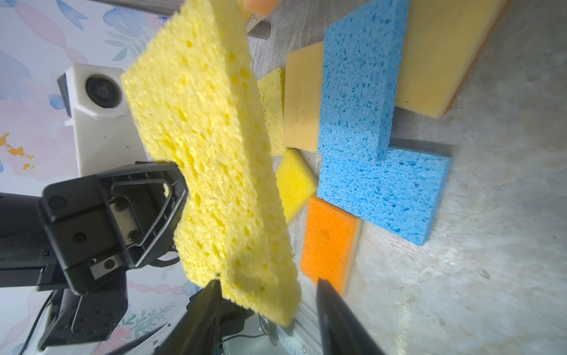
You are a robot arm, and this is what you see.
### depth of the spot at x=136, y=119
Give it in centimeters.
10.7 cm

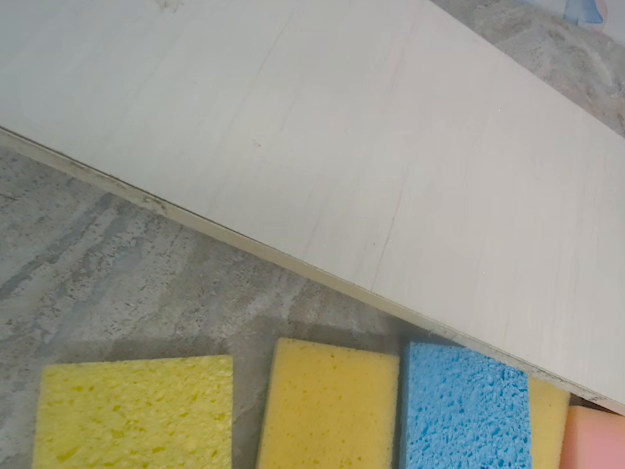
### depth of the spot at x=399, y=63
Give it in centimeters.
26.4 cm

